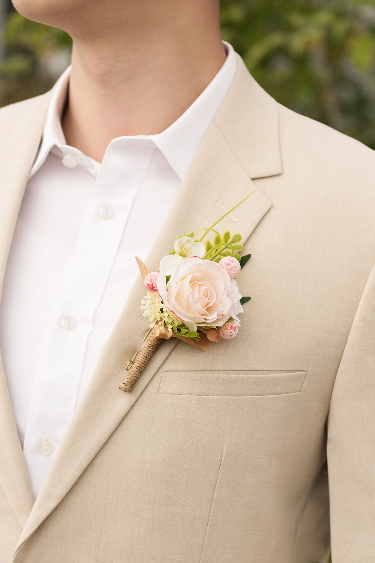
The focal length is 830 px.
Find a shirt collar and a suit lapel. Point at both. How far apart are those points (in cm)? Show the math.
Shirt collar: at (165, 140), depth ≈ 61.9 cm
Suit lapel: at (131, 324), depth ≈ 57.1 cm
Difference in the image plane ≈ 13.7 cm
Depth difference = 61.9 − 57.1 = 4.8 cm
Straight-line distance = √(difference in the image plane² + depth difference²) = √(13.7² + 4.8²) = 14.5 cm
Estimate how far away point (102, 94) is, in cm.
64.7
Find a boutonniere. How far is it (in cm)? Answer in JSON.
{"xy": [192, 294], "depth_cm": 54.2}
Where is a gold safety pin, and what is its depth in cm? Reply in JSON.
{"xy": [136, 353], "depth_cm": 57.2}
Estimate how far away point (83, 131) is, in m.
0.67
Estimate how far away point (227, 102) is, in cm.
62.9
